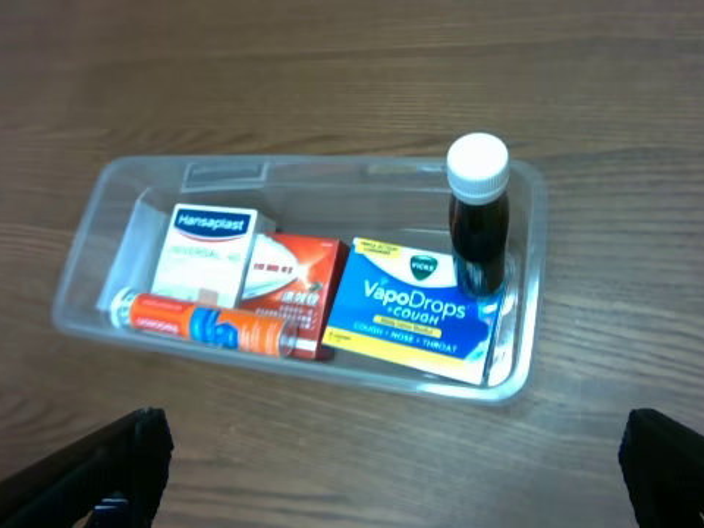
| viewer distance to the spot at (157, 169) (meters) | 0.362 |
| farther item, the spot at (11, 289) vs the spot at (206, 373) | spot at (11, 289) |
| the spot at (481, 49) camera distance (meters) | 0.408 |
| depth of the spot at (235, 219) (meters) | 0.385 |
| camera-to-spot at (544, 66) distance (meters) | 0.381 |
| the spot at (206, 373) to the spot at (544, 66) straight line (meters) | 0.378 |
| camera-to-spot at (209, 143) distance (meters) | 0.482 |
